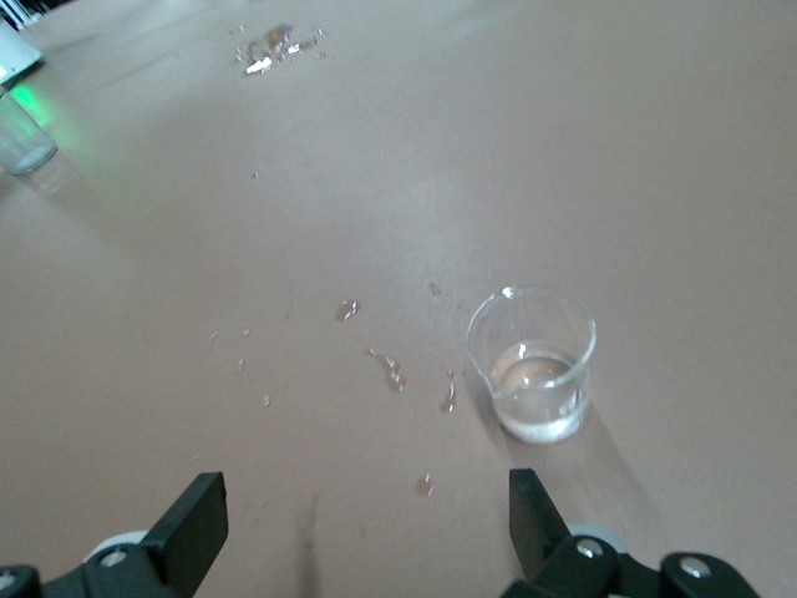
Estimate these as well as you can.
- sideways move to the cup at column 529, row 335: 8.1 centimeters to the right
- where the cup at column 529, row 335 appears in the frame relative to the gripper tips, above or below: above
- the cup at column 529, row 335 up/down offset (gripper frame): 3.0 centimeters up
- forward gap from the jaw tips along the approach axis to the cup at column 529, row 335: 10.0 centimeters
